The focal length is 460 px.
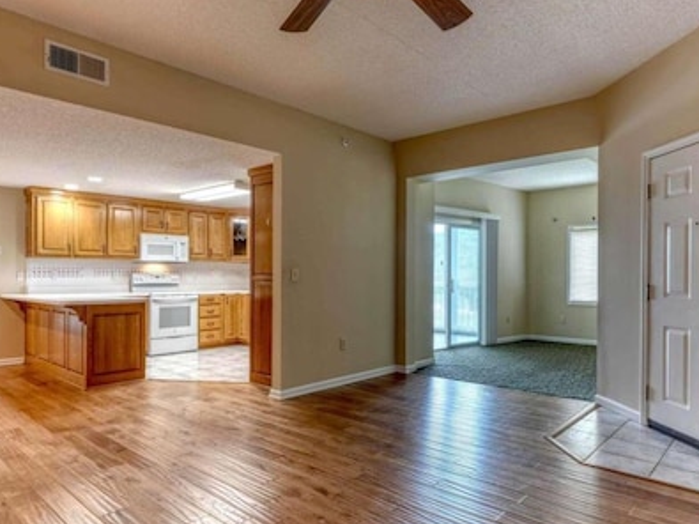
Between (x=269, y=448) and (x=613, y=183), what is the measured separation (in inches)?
140

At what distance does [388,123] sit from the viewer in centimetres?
499

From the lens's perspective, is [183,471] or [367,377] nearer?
[183,471]

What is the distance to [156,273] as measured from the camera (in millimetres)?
7533

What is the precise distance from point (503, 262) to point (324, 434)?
591cm

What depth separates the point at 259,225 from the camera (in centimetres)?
487

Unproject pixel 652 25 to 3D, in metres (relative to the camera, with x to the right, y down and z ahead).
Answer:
(1.93, -1.51, 3.13)

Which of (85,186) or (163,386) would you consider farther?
(85,186)

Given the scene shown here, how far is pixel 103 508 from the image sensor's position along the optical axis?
87.4 inches

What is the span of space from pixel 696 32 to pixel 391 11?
207 centimetres

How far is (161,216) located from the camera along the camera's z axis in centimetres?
735

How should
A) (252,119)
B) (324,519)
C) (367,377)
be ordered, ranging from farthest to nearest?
(367,377)
(252,119)
(324,519)

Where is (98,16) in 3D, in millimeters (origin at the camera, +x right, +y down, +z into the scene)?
(-1550, -1498, 2817)

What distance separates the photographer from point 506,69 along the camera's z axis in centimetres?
368

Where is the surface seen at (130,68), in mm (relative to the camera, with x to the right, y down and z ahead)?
(-1583, -1383, 3291)

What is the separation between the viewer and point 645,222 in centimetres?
372

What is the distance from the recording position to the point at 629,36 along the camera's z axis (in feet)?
10.7

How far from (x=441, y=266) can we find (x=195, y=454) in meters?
5.29

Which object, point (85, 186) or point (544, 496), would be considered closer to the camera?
point (544, 496)

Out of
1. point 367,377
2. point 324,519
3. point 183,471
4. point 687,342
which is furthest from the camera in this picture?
point 367,377

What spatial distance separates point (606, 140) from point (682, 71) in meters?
0.89

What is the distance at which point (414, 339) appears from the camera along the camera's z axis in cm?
572

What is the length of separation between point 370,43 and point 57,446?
138 inches
